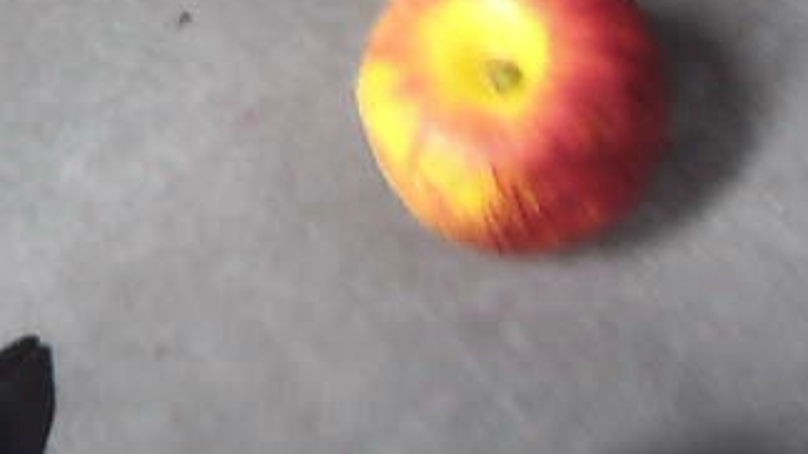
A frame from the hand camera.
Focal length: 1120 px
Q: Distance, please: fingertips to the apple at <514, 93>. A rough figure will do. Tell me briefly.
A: About 5 inches.
